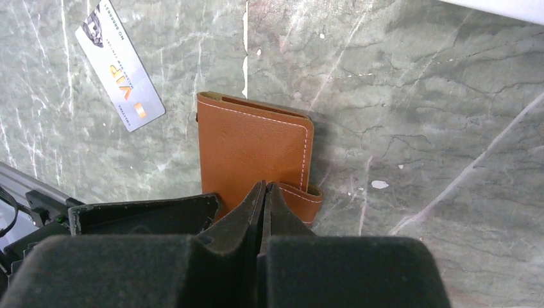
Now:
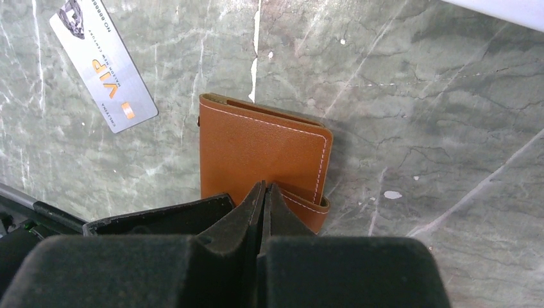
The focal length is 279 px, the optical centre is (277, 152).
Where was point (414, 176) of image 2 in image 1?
[399, 165]
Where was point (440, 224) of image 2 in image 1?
[428, 214]
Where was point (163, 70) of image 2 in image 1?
[168, 72]
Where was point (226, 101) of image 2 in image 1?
[221, 98]
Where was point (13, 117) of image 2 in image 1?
[48, 120]
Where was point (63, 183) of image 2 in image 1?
[89, 180]
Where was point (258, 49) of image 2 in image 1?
[247, 48]
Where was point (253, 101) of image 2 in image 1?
[246, 96]
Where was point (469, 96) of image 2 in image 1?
[444, 82]
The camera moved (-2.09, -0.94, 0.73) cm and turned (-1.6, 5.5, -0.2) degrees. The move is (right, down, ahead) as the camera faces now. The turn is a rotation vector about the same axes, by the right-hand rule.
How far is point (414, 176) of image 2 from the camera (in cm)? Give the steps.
Same point in image 1: (399, 165)
Lens distortion: small
With the camera's turn undone = (399, 165) rotated by (1.6, -5.5, 0.2) degrees = (368, 157)
Disparity in x = 368 - 414 = -46 px
Pixels from centre = 368 - 277 = 91 px
Depth = (focal length * move right - pixels from centre * move ahead) / disparity = (279 * (-2.09) - 91 * 0.73) / (-46) = (-583.11 - 66.43) / (-46) = -649.54 / (-46) = 14.1 cm
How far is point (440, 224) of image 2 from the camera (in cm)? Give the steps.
Same point in image 1: (428, 214)
Lens distortion: small
With the camera's turn undone = (428, 214) rotated by (1.6, -5.5, 0.2) degrees = (394, 204)
Disparity in x = 394 - 440 = -46 px
Pixels from centre = 394 - 277 = 117 px
Depth = (focal length * move right - pixels from centre * move ahead) / disparity = (279 * (-2.09) - 117 * 0.73) / (-46) = (-583.11 - 85.41) / (-46) = -668.52 / (-46) = 14.5 cm
